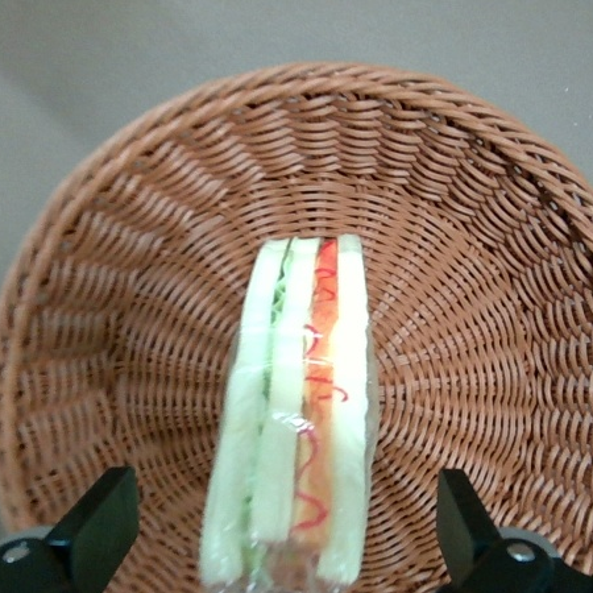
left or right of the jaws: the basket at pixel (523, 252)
Pretty sure it's right.

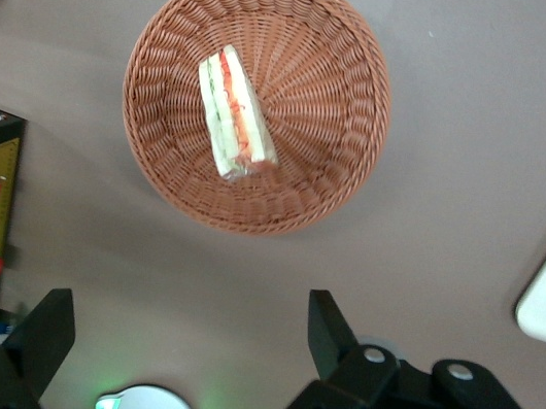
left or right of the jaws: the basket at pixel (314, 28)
Pretty sure it's right.

